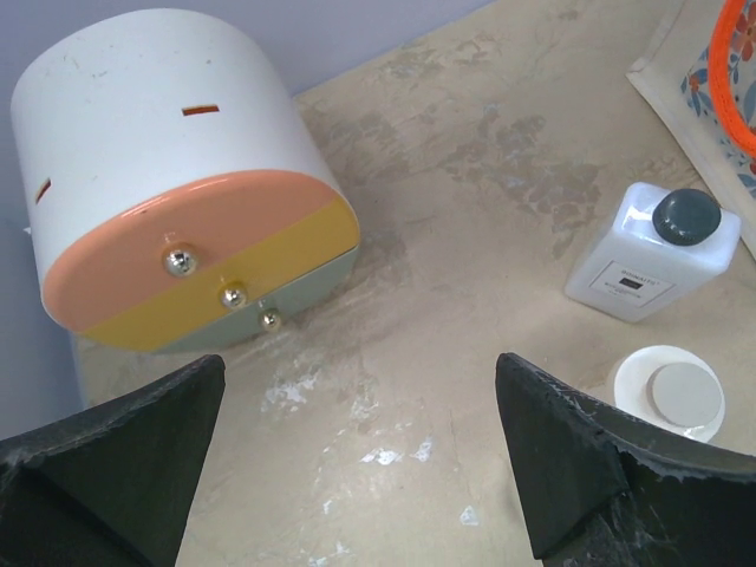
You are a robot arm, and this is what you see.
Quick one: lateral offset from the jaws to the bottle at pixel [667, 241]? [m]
0.194 right

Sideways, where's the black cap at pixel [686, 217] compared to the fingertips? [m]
0.199 right

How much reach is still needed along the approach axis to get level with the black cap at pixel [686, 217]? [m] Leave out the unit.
0.141

